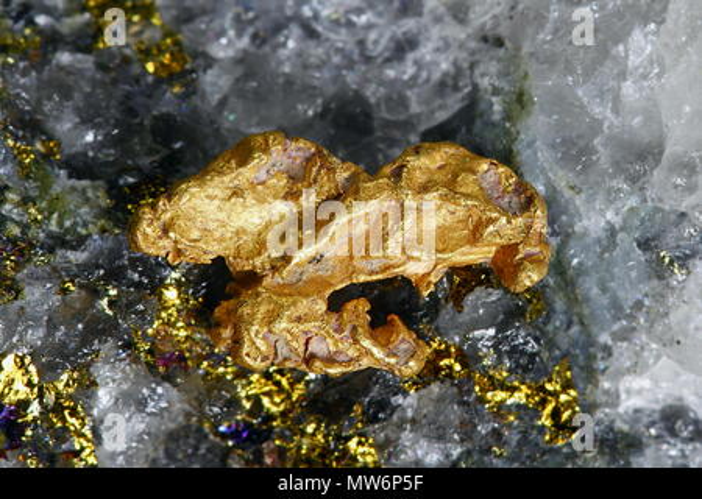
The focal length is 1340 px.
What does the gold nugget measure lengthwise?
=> 1.5 centimeters
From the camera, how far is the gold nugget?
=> 4.8 centimeters
